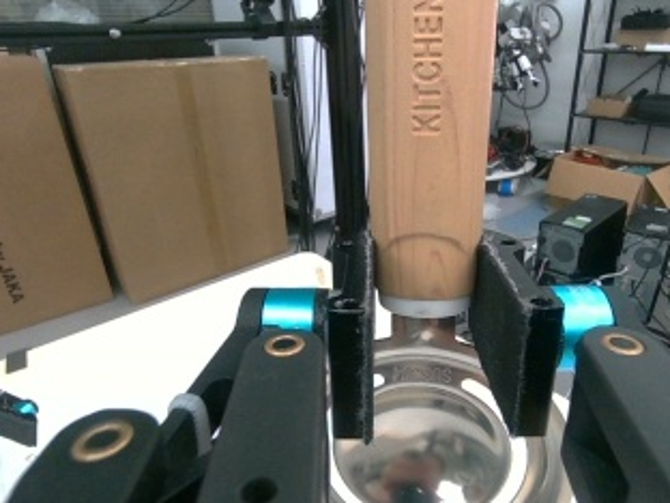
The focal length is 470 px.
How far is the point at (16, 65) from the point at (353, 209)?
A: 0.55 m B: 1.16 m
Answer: B: 1.16 m
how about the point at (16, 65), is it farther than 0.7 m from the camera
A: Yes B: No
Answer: A: Yes
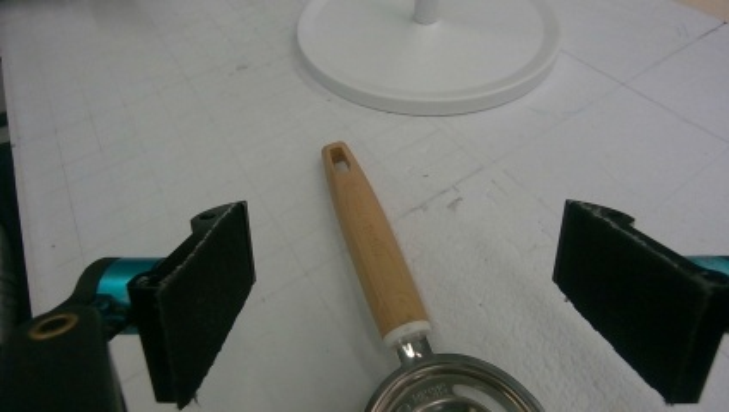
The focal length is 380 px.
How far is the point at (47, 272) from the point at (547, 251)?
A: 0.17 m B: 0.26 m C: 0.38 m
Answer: B: 0.26 m
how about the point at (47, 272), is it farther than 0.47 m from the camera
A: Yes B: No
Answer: B: No
